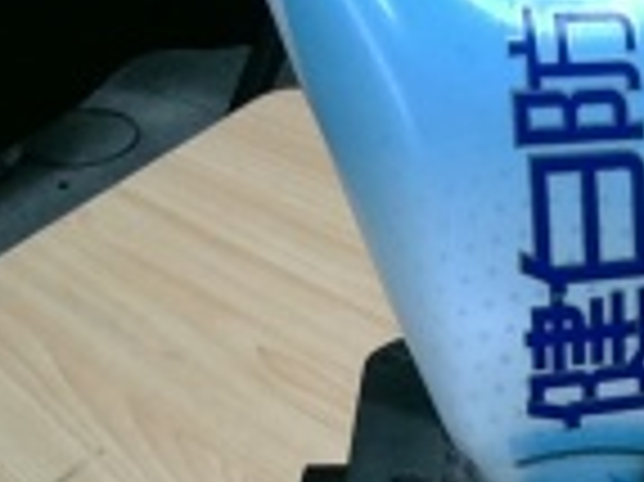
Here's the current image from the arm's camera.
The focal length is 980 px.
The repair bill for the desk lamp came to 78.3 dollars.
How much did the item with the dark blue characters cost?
Can't tell from the photo.
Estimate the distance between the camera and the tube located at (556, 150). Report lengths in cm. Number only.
7.3
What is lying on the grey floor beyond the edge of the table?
A thin, dark, looped line that looks like a cable is on the floor.
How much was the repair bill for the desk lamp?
78.3 dollars
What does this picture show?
A blue and white tube with dark blue Chinese characters is seen close up in front of a light wood-grain tabletop, with dark gripper parts at the bottom.
